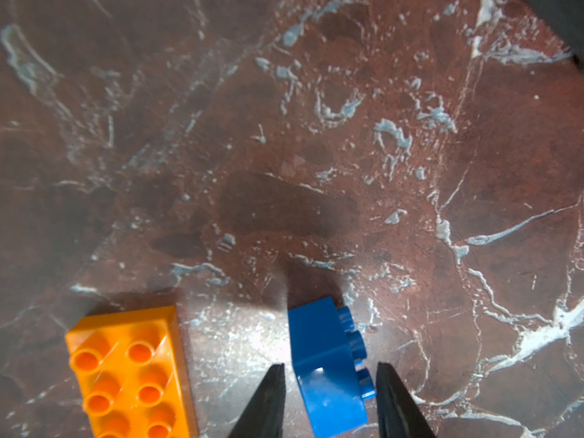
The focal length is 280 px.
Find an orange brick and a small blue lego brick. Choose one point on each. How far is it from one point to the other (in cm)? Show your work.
Orange brick: at (126, 347), depth ≈ 9.6 cm
Small blue lego brick: at (329, 349), depth ≈ 9.0 cm
Difference across the image ≈ 7.1 cm
Depth difference = 9.6 − 9.0 = 0.6 cm
Straight-line distance = √(difference across the image² + depth difference²) = √(7.1² + 0.6²) = 7.1 cm
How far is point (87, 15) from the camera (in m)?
0.082
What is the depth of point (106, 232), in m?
0.096
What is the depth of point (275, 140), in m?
0.101
